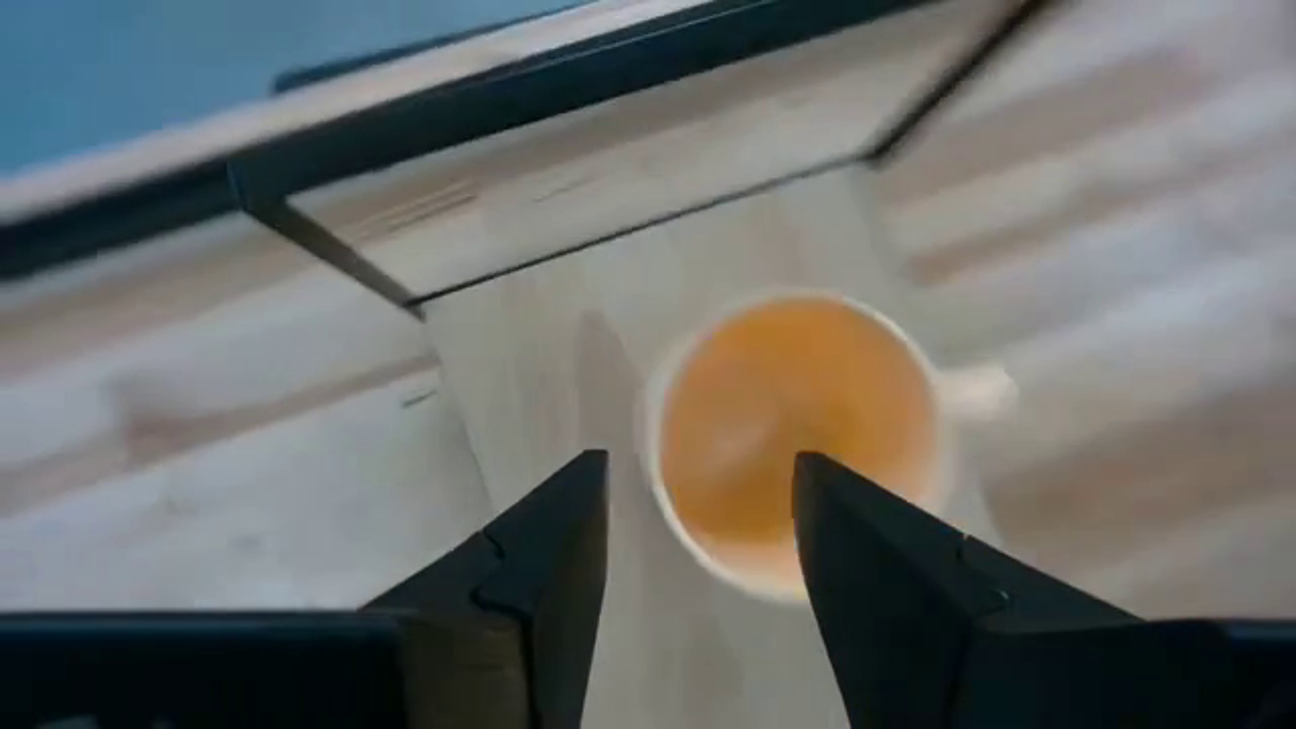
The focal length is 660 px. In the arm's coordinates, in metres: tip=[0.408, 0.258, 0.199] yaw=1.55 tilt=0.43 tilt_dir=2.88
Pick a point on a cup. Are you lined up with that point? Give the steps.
Cup: pixel (802, 375)
Going straight down, the gripper lands at: (660, 455)
Error right in the image ≈ 0.048 m
Error up in the image ≈ 0.023 m
Image right, in the arm's axes = (cos(yaw), sin(yaw)) = (cos(1.55), sin(1.55)) = (0.021, 1.000)
Image up, in the arm's axes = (-sin(yaw), cos(yaw)) = (-1.000, 0.021)
Move = error right · image right + error up · image up = 0.048 · (0.021, 1.000) + 0.023 · (-1.000, 0.021) = (-0.022, 0.048) m
New position = tip + move = (0.408, 0.258) + (-0.022, 0.048) = (0.386, 0.306) m
Length of the move = √((-0.022)² + 0.048²) = 0.053 m
Lined up (within 0.02 m)? 0.053 ≥ 0.02, so no
